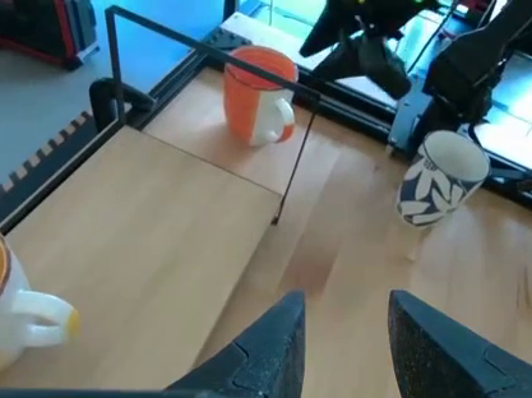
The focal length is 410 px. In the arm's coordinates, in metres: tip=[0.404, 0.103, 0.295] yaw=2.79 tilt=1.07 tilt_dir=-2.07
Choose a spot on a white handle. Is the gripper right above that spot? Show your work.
White handle: pixel (41, 305)
Spot straight below the gripper: below the picture
Error right in the picture ≈ -0.136 m
Error up in the picture ≈ 0.071 m
Picture right, in the arm's axes = (cos(yaw), sin(yaw)) = (cos(2.79), sin(2.79)) = (-0.939, 0.344)
Picture up, in the arm's axes = (-sin(yaw), cos(yaw)) = (-0.344, -0.939)
Move = error right · picture right + error up · picture up = -0.136 · (-0.939, 0.344) + 0.071 · (-0.344, -0.939) = (0.103, -0.113) m
Target = tip + move = (0.404, 0.103) + (0.103, -0.113) = (0.507, -0.010) m
Distance to move = √(0.103² + (-0.113)²) = 0.153 m
Lined up (within 0.02 m)? 0.153 ≥ 0.02, so no
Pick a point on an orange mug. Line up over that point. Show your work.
Orange mug: pixel (259, 114)
Spot straight below the gripper: below the picture
Error right in the picture ≈ -0.018 m
Error up in the picture ≈ 0.369 m
Picture right, in the arm's axes = (cos(yaw), sin(yaw)) = (cos(2.79), sin(2.79)) = (-0.939, 0.344)
Picture up, in the arm's axes = (-sin(yaw), cos(yaw)) = (-0.344, -0.939)
Move = error right · picture right + error up · picture up = -0.018 · (-0.939, 0.344) + 0.369 · (-0.344, -0.939) = (-0.110, -0.353) m
Target = tip + move = (0.404, 0.103) + (-0.110, -0.353) = (0.294, -0.250) m
Distance to move = √((-0.110)² + (-0.353)²) = 0.370 m
Lined up before the move (within 0.02 m)? 0.370 ≥ 0.02, so no
